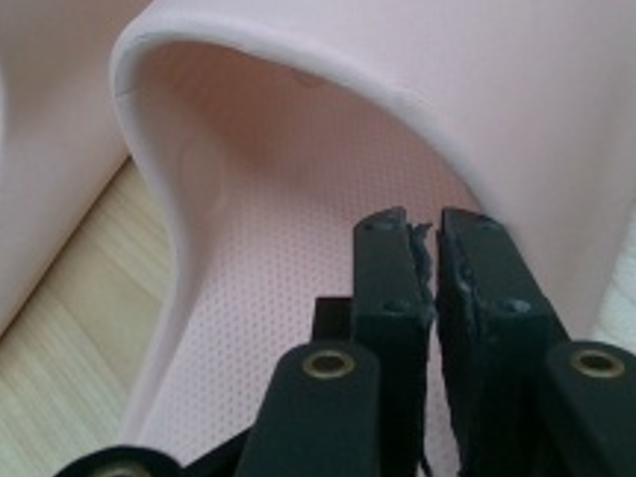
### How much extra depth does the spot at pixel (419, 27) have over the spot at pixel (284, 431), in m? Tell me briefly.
Around 0.024 m deeper.

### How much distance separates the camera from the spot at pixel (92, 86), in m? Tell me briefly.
About 0.185 m.

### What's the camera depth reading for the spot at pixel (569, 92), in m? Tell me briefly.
0.106 m, roughly.

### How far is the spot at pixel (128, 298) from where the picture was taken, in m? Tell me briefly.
The camera is 0.193 m from the spot at pixel (128, 298).

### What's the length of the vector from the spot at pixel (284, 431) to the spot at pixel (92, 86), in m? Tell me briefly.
roughly 0.149 m

